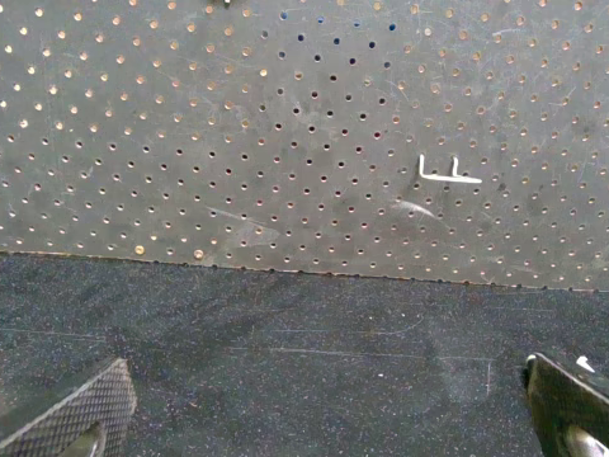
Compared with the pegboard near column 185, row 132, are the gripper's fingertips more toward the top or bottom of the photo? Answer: Bottom.
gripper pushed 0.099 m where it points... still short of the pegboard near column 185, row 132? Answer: Yep.
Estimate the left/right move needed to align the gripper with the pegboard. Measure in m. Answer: Left 0.122 m.
